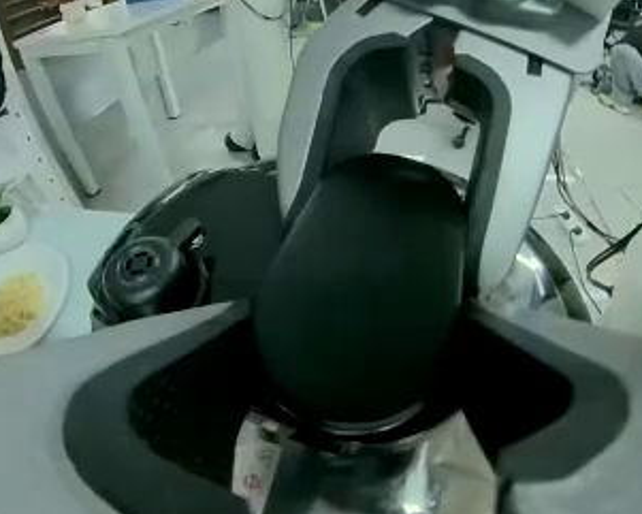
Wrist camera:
Prompt: Could you estimate how far the lid handle at [361, 276] is from the camera?
Response: ~10 cm

Prompt: Tell me the distance between the lid handle at [361, 276] and the spot at [280, 35].
Response: ~113 cm

Prompt: What's the depth to the spot at [280, 35]?
Response: ~93 cm

Prompt: Is the spot at [158, 182] farther from the camera than the spot at [129, 54], or is it the other way around?
Response: the spot at [158, 182]

